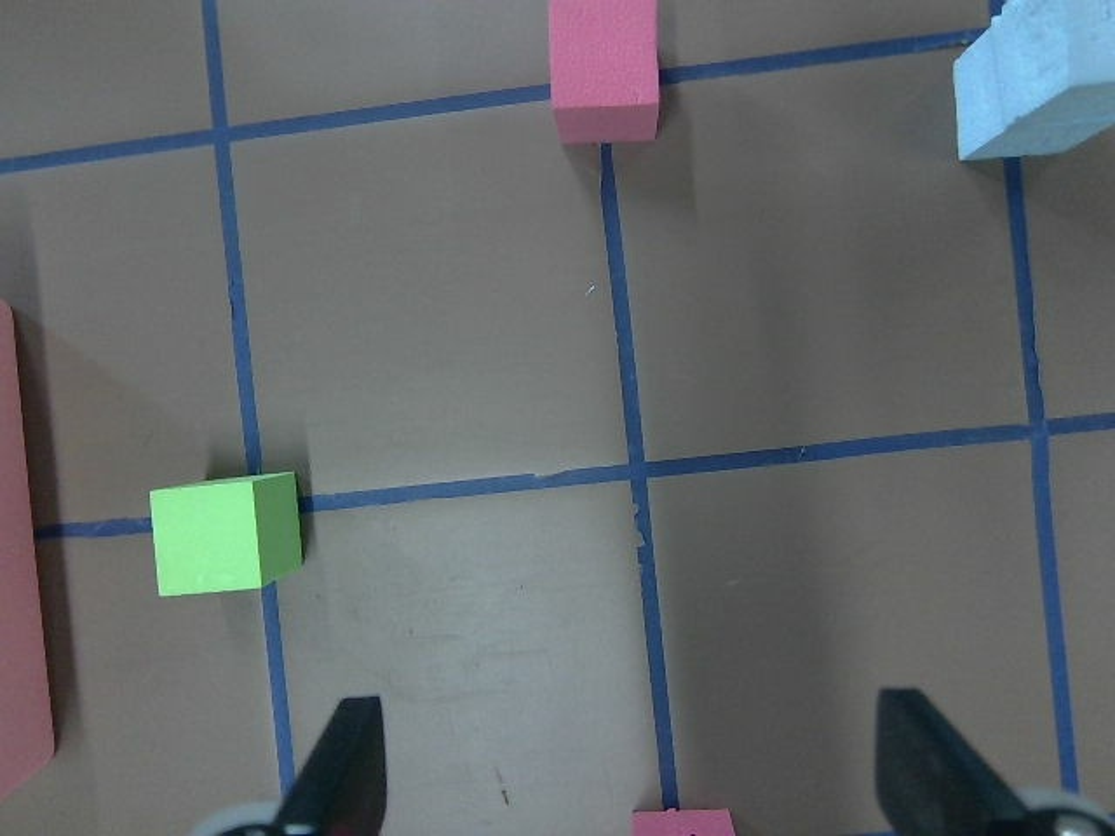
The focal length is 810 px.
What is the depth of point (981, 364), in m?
0.485
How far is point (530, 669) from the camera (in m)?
0.503
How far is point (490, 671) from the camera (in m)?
0.505
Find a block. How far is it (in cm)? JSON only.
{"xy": [601, 39], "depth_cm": 43.6}
